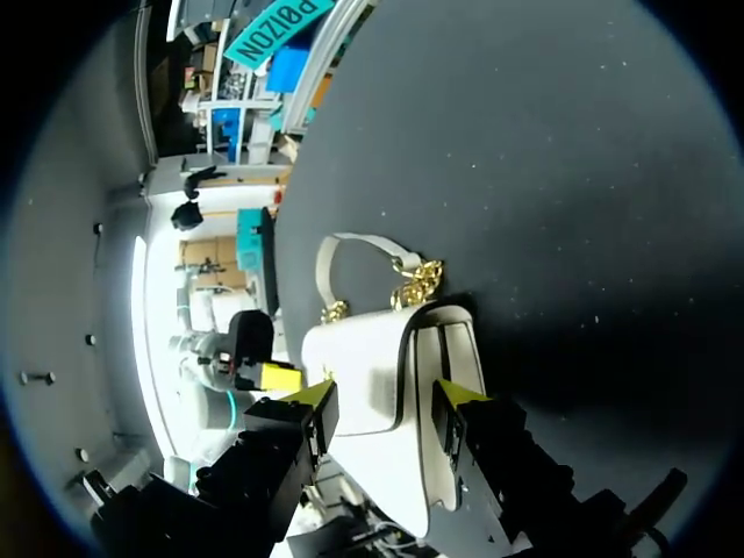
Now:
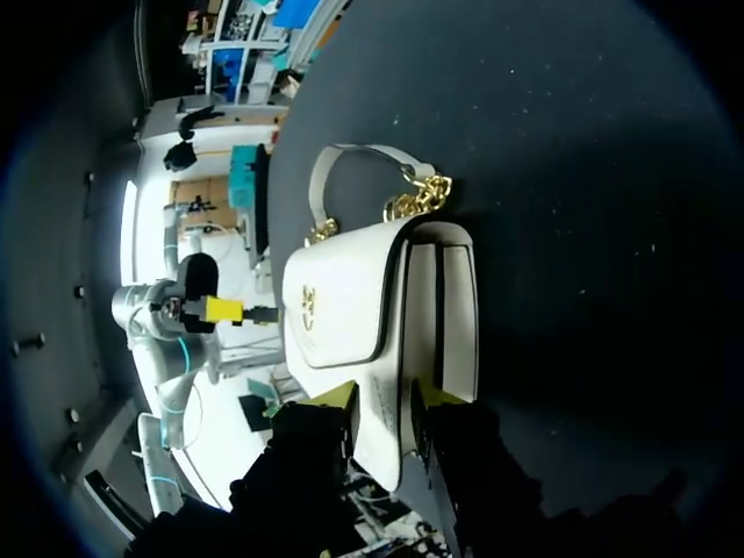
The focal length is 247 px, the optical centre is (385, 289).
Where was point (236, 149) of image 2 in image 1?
[241, 212]
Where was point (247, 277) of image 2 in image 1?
hidden
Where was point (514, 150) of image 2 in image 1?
[481, 242]
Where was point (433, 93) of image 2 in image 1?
[413, 185]
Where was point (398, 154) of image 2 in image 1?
[388, 245]
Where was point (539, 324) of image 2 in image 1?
[511, 385]
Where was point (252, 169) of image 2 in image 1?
[258, 232]
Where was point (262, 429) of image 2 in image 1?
hidden
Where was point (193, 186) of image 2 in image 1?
[201, 246]
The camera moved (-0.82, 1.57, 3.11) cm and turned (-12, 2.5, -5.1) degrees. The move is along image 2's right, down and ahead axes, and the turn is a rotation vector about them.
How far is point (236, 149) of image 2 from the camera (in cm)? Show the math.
Same point in image 1: (241, 212)
Lens distortion: too large to triangulate
Depth by eye ≈ 112.2 cm
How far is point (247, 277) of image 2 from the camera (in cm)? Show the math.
Same point in image 1: hidden, so can't triangulate
Depth by eye ≈ 236.0 cm
